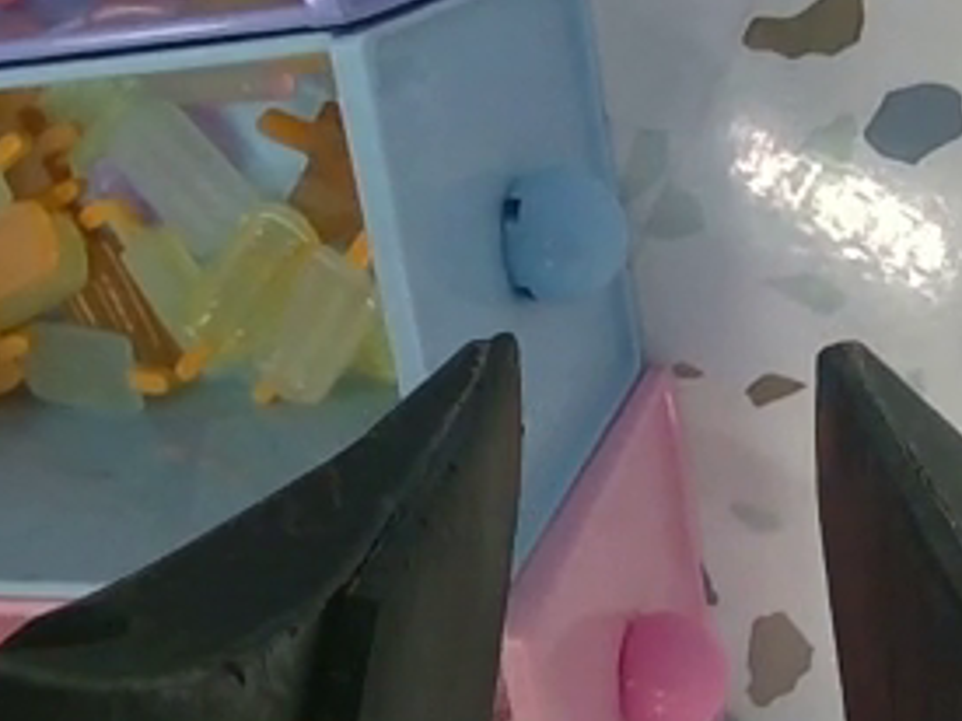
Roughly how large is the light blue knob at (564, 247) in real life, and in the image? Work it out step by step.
True size ≈ 1.9 cm
Opposite edges: (564, 166), (564, 299)
Size in the image = 299 − 166 = 133 px
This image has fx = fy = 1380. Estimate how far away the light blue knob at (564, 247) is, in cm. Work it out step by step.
Distance = focal length × true size / size in the image = 1380 × 1.9 / 133 = 19.7 cm
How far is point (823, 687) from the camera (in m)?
0.250
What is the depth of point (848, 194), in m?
0.219
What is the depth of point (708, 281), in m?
0.230
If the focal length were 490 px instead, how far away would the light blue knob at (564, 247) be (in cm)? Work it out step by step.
Distance = focal length × true size / size in the image = 490 × 1.9 / 133 = 7.0 cm
